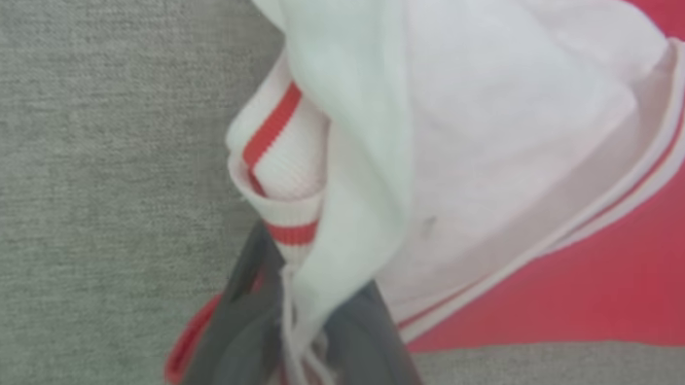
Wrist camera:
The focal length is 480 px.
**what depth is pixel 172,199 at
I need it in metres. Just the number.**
0.127

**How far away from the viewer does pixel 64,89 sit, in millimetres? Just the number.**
121

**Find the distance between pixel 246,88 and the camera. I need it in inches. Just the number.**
5.3

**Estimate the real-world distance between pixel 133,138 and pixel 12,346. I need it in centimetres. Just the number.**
6.1

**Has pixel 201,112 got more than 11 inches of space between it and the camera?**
No.

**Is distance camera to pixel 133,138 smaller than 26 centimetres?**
Yes.

